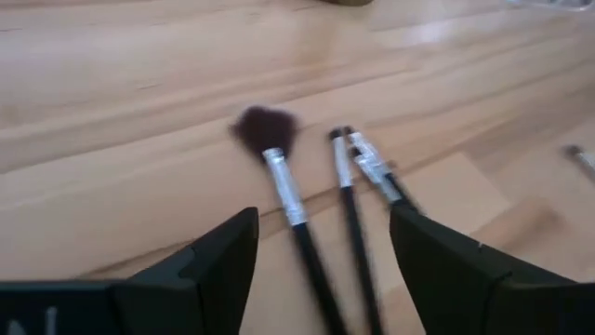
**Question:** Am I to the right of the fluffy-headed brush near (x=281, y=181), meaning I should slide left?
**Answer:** Yep

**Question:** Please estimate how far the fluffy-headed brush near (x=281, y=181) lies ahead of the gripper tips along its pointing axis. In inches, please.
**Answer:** 1.9 in from the fingertips.

